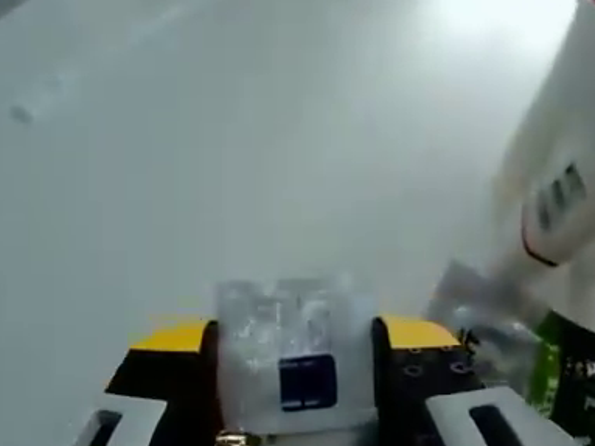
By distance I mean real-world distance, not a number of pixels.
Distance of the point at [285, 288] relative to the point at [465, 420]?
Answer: ~8.3cm
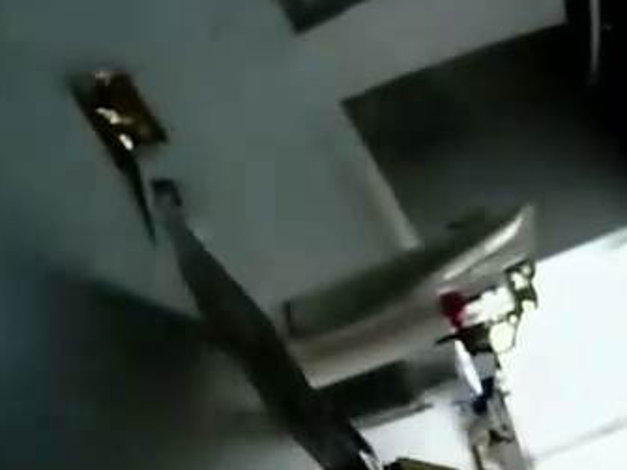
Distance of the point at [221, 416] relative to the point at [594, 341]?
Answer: ~243.0cm
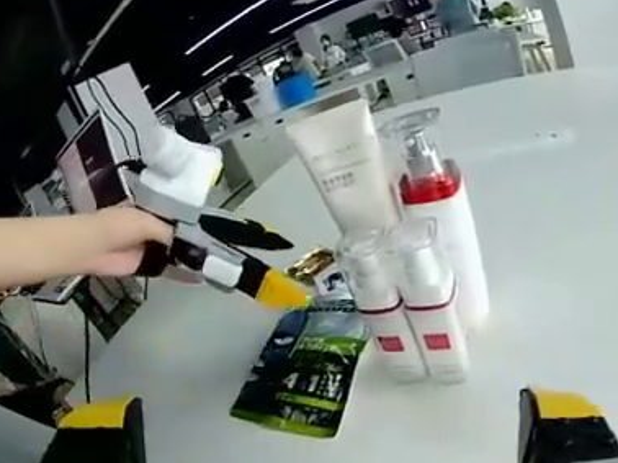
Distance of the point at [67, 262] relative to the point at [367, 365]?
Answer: ~27.0cm
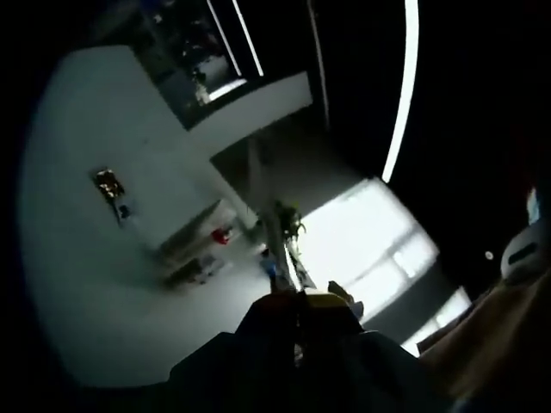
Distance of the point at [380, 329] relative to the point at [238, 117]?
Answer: ~363.5cm
